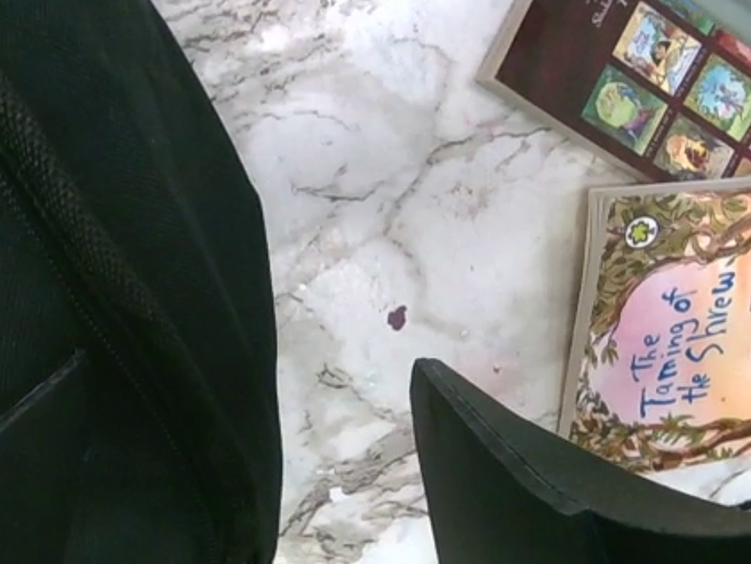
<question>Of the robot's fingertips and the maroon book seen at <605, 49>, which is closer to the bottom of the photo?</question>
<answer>The robot's fingertips are closer to the bottom edge than the maroon book seen at <605, 49>.</answer>
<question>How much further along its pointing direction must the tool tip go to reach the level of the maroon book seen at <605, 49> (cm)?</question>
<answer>Roughly 13.8 centimetres ahead of the tips.</answer>
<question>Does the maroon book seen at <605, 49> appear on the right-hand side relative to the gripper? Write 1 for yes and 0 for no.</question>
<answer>1</answer>
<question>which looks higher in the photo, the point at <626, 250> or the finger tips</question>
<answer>The point at <626, 250> is higher in the photo.</answer>
